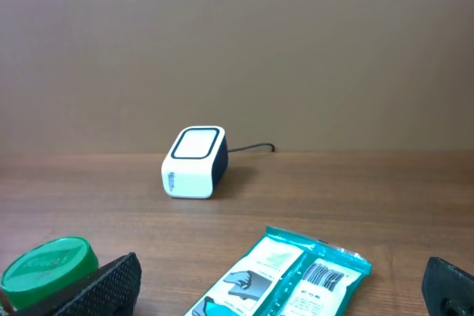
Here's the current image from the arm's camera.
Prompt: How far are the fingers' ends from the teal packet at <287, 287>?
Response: 21.6 centimetres.

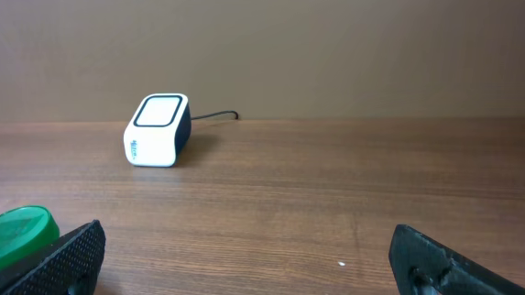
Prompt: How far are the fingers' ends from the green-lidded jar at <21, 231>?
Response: 25.5 centimetres.

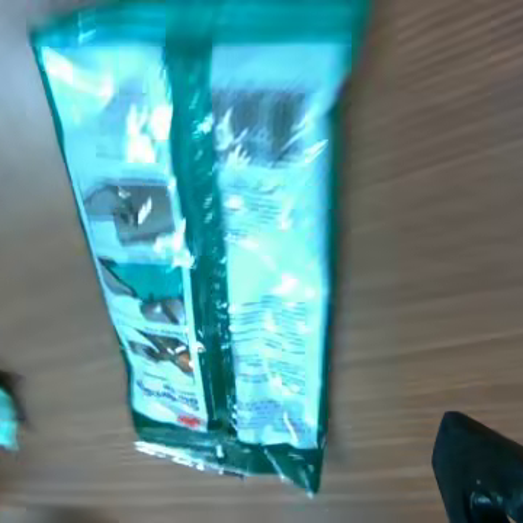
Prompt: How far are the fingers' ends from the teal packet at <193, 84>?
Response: 15.4 centimetres.

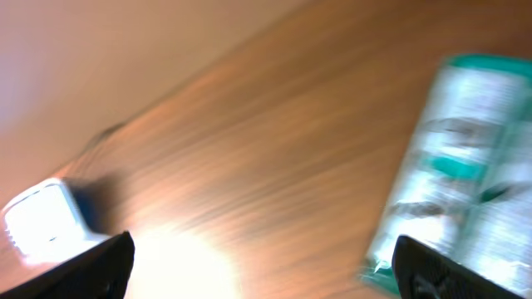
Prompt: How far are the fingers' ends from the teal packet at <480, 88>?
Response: 34.9 centimetres.

